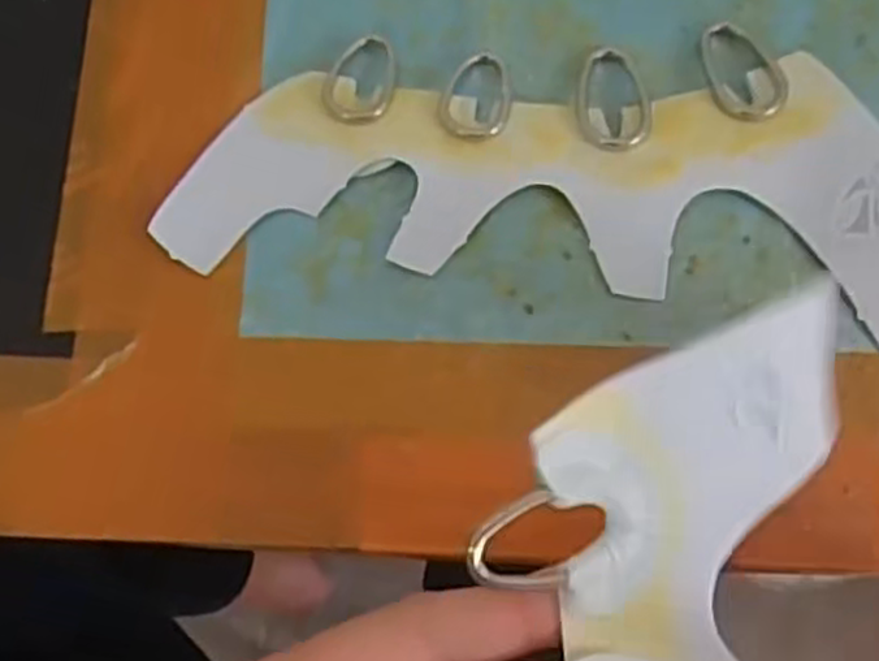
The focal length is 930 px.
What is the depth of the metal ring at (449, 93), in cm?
25.6
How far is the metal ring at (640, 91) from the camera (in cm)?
25.6
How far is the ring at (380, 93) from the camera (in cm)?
25.8
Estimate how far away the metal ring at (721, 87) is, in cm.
25.9
